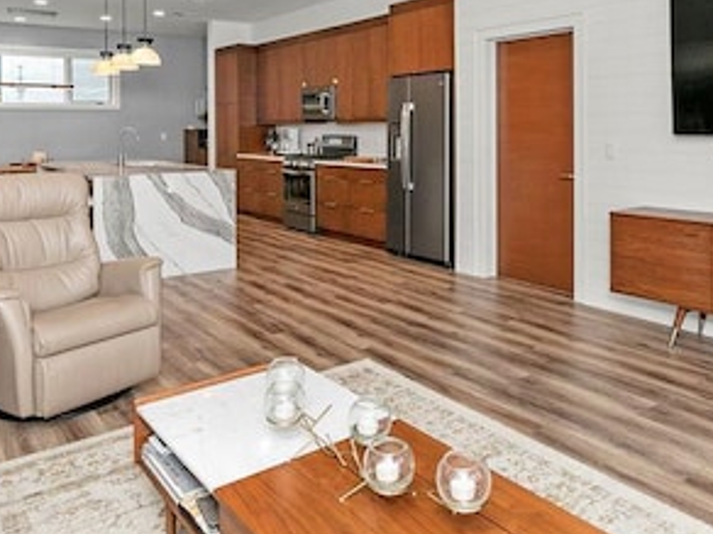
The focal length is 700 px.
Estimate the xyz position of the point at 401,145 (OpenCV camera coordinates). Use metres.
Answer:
(0.44, -1.19, 6.61)

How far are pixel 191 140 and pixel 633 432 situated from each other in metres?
9.82

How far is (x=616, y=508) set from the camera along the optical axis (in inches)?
94.0

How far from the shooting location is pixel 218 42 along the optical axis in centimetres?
1001

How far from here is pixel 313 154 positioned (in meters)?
8.69

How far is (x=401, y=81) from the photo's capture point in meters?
6.50

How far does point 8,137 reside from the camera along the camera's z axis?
1048 cm

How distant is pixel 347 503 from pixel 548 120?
13.7 ft

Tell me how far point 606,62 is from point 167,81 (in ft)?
28.7

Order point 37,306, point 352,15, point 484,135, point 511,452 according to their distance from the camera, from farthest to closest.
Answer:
1. point 352,15
2. point 484,135
3. point 37,306
4. point 511,452

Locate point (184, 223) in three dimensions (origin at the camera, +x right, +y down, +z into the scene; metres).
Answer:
(-1.47, -0.40, 6.09)

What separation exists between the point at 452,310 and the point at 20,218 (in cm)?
273

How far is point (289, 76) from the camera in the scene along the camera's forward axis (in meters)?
9.12

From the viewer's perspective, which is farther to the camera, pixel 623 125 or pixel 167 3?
pixel 167 3

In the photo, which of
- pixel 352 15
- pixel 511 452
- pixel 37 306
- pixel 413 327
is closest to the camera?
pixel 511 452

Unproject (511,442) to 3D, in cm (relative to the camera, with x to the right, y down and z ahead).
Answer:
(63, 70, 287)

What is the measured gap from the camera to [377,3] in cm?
770

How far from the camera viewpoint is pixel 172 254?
6053 millimetres

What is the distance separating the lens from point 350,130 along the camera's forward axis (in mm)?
8635

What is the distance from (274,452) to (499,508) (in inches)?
26.7

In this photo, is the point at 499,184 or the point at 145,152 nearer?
the point at 499,184

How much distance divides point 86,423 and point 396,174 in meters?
4.20

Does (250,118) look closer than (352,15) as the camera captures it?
No
